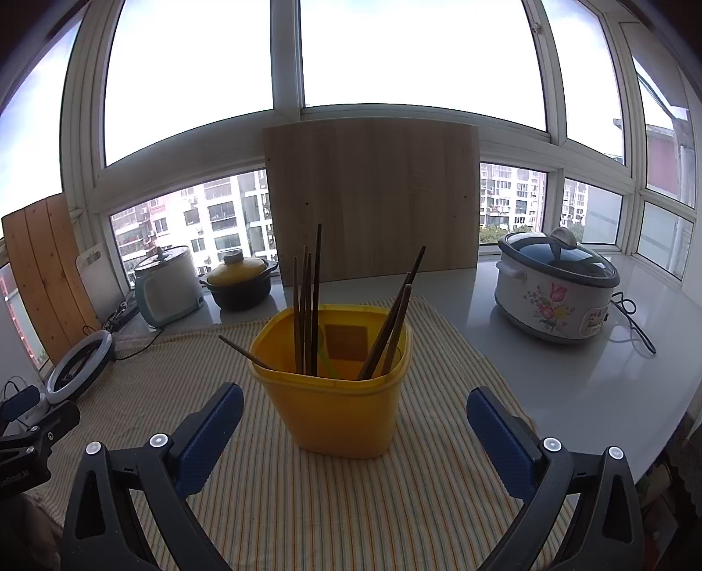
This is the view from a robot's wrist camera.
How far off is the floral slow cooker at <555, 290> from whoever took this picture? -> 34.5cm
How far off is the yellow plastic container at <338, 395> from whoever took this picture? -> 19.9cm
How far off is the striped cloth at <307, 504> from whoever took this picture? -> 22.0cm
